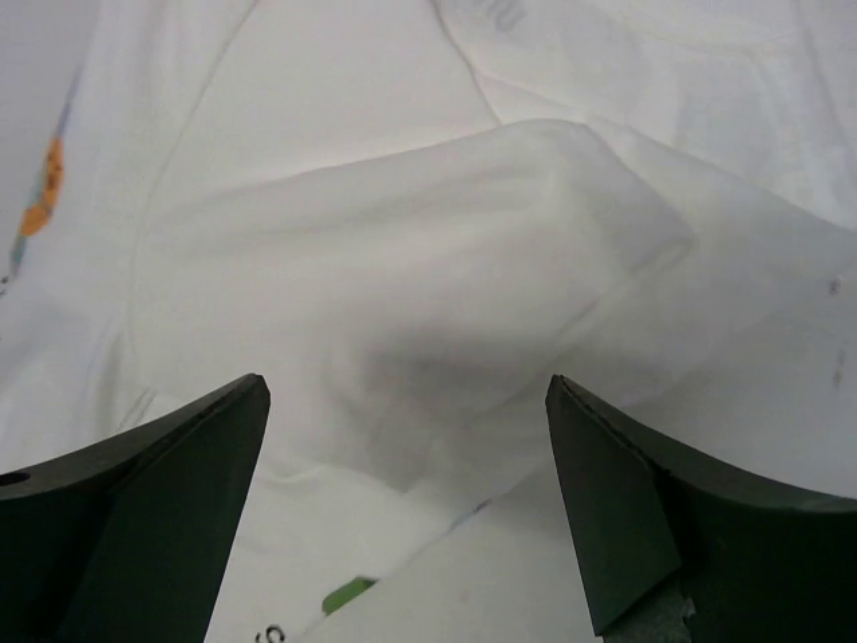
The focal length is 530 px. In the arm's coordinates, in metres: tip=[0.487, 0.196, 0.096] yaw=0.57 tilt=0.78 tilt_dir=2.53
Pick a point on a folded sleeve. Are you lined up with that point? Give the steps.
Folded sleeve: pixel (442, 308)
Going straight down, the gripper lands at: (476, 339)
Offset right in the picture ≈ -0.014 m
Offset up in the picture ≈ 0.013 m
Picture right, in the arm's axes = (cos(yaw), sin(yaw)) = (cos(0.57), sin(0.57)) = (0.842, 0.540)
Picture up, in the arm's axes = (-sin(yaw), cos(yaw)) = (-0.540, 0.842)
Move = offset right × picture right + offset up × picture up = -0.014 × (0.842, 0.540) + 0.013 × (-0.540, 0.842) = (-0.019, 0.003) m
Target = tip + move = (0.487, 0.196) + (-0.019, 0.003) = (0.468, 0.199) m
Distance to move = √((-0.019)² + 0.003²) = 0.019 m
Lined up (within 0.02 m)? 0.019 < 0.02, so yes
